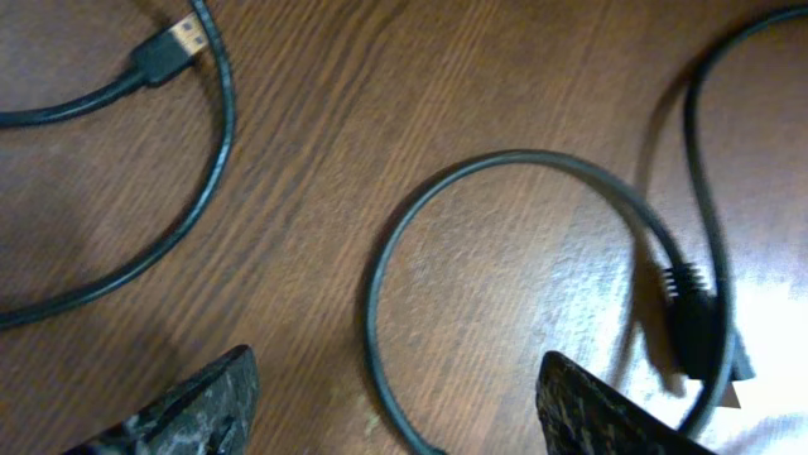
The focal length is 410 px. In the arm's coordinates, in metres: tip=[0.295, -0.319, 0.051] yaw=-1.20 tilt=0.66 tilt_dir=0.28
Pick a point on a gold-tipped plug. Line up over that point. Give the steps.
Gold-tipped plug: at (167, 46)
Where the gripper would land: (389, 355)
Error right in the picture ≈ -0.090 m
Error up in the picture ≈ 0.118 m
Picture right, in the arm's axes = (cos(yaw), sin(yaw)) = (cos(-1.20), sin(-1.20)) = (0.362, -0.932)
Picture up, in the arm's axes = (-sin(yaw), cos(yaw)) = (0.932, 0.362)
Move = error right × picture right + error up × picture up = -0.090 × (0.362, -0.932) + 0.118 × (0.932, 0.362) = (0.077, 0.127) m
New position = tip + move = (0.295, -0.319) + (0.077, 0.127) = (0.372, -0.192) m
Length of the move = √(0.077² + 0.127²) = 0.149 m
Lined up before the move (within 0.02 m)? 0.149 ≥ 0.02, so no
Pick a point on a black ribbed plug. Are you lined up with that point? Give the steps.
Black ribbed plug: at (688, 321)
Where the gripper would land: (389, 355)
Error right in the picture ≈ 0.112 m
Error up in the picture ≈ 0.013 m
Picture right, in the arm's axes = (cos(yaw), sin(yaw)) = (cos(-1.20), sin(-1.20)) = (0.362, -0.932)
Picture up, in the arm's axes = (-sin(yaw), cos(yaw)) = (0.932, 0.362)
Move = error right × picture right + error up × picture up = 0.112 × (0.362, -0.932) + 0.013 × (0.932, 0.362) = (0.053, -0.100) m
New position = tip + move = (0.295, -0.319) + (0.053, -0.100) = (0.348, -0.419) m
Length of the move = √(0.053² + (-0.100)²) = 0.113 m
Lined up (within 0.02 m)? 0.113 ≥ 0.02, so no
